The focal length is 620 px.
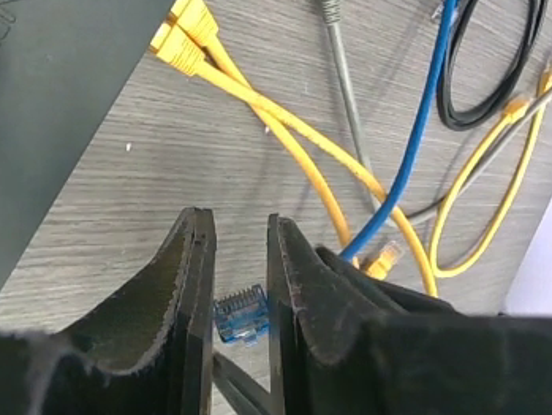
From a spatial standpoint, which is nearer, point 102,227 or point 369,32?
point 102,227

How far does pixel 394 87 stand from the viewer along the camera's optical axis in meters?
0.372

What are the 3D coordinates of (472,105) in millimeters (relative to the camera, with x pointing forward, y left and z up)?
(458, -144, 75)

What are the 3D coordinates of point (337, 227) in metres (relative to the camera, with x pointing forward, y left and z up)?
(0.332, -0.032, -0.010)

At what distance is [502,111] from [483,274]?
21.0cm

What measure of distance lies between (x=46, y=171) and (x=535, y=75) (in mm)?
450

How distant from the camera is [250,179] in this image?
31.1 centimetres

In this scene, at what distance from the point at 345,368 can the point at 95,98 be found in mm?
173

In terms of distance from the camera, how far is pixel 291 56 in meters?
0.293

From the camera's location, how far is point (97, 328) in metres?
0.081

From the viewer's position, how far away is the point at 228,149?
29.0 cm

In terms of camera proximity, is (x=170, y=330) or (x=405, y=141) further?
(x=405, y=141)

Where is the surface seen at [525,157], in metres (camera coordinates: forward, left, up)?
(0.577, -0.230, 0.046)

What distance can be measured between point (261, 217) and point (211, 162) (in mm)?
57

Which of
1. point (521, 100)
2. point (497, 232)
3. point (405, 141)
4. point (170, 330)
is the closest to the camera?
point (170, 330)

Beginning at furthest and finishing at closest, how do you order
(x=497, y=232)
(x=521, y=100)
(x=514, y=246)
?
1. (x=514, y=246)
2. (x=497, y=232)
3. (x=521, y=100)

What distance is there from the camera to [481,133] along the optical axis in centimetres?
49.2

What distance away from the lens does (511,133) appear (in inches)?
20.63

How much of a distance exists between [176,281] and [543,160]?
0.614 meters

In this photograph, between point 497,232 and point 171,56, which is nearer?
point 171,56

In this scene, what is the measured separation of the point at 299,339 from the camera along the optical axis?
78mm

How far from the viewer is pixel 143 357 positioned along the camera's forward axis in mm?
67

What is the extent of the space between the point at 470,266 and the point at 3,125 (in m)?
0.513
